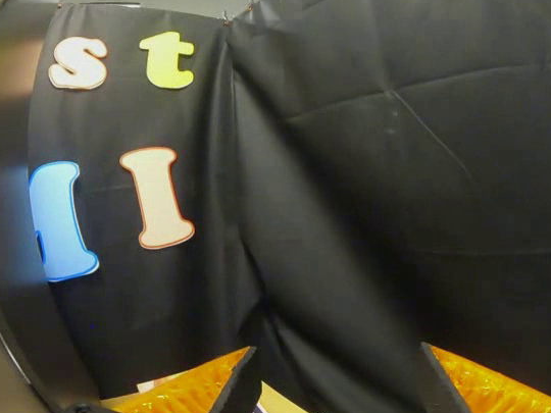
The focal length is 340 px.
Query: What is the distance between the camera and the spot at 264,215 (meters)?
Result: 0.943 meters
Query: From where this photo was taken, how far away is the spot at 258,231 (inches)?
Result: 37.9 inches
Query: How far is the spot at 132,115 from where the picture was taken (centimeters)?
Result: 87.6 centimeters
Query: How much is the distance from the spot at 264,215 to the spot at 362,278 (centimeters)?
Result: 35.7 centimeters
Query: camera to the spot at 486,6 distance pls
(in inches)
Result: 15.9 inches
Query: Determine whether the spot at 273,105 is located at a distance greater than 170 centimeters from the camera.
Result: nope
